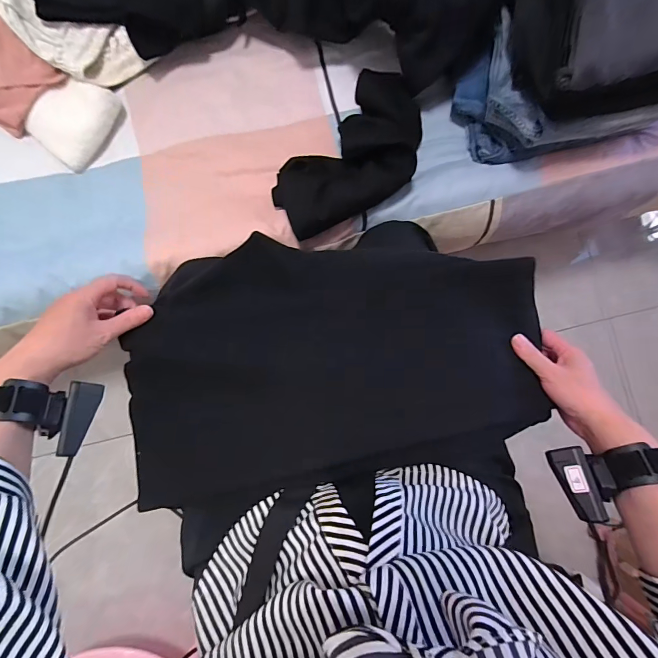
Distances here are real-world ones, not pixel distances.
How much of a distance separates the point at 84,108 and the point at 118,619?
1.02m

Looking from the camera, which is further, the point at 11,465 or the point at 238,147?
the point at 238,147

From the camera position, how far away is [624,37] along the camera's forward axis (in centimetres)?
41.6

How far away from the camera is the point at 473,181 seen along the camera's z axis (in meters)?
0.59

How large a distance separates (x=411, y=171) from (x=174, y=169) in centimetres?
37.1

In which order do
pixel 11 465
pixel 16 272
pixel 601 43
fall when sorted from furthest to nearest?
pixel 16 272
pixel 601 43
pixel 11 465

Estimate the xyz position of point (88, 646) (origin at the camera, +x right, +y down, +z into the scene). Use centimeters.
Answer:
(-50.7, 66.8, 78.3)

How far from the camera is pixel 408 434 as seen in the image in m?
0.44

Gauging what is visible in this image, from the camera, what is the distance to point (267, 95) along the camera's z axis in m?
0.65

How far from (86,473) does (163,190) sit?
71.5cm

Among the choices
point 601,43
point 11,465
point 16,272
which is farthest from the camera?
point 16,272

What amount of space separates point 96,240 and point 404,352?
0.48 m

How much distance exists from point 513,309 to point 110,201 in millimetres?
599

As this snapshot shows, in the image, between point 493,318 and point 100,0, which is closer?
point 493,318

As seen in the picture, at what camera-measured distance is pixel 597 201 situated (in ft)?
2.13

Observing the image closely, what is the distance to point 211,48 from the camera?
0.62m

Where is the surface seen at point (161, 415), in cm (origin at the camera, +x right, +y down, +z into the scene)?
(-18.6, 9.6, 41.3)

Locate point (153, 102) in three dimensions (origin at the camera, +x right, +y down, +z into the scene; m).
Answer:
(-0.286, -0.369, 0.607)

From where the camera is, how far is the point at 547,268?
970mm

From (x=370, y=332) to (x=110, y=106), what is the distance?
21.40 inches

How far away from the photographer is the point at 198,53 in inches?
24.17

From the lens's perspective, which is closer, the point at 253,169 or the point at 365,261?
the point at 365,261

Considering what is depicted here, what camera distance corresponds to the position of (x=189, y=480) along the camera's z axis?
0.40 metres
